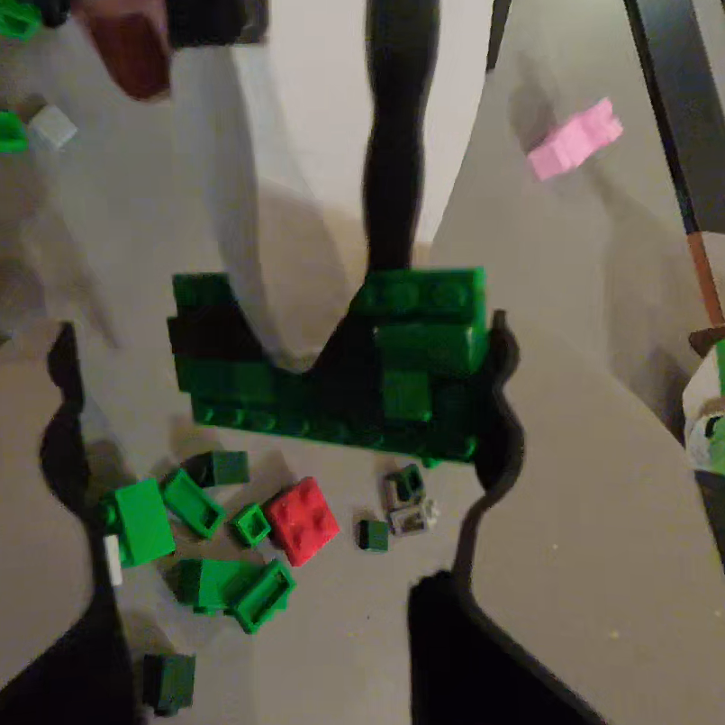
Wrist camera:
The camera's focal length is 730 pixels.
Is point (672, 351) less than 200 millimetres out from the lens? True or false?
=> False
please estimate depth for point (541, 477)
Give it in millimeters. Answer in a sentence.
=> In this image, the depth of point (541, 477) is roughly 90 millimetres.
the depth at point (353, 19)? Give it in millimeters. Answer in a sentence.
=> The distance between the lens and point (353, 19) is 97 millimetres.
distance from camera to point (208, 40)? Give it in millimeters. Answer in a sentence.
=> The photo places point (208, 40) at a depth of 86 millimetres.
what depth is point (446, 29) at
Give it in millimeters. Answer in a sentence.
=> Point (446, 29) has a depth from the camera of 119 millimetres.
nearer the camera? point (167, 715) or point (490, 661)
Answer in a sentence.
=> Measured from the camera, the closer of point (167, 715) and point (490, 661) is point (490, 661).
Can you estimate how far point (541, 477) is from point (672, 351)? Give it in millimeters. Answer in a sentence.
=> Taking depth into account, point (672, 351) and point (541, 477) are 303 millimetres apart.
